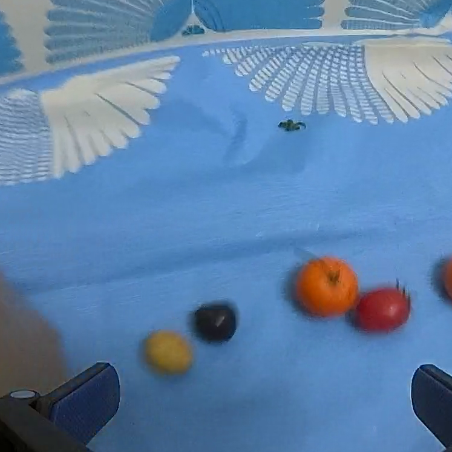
- If the dark fruit at pixel <214, 320> were mistakenly moved to exactly where the red tomato at pixel <382, 309> is, would it shift to the left or right? Answer in JSON.
- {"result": "right"}
- One person says the dark fruit at pixel <214, 320> is left of the red tomato at pixel <382, 309> in the camera view; another says right. Which word did the mistaken person use: left or right? Answer in JSON.
- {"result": "right"}
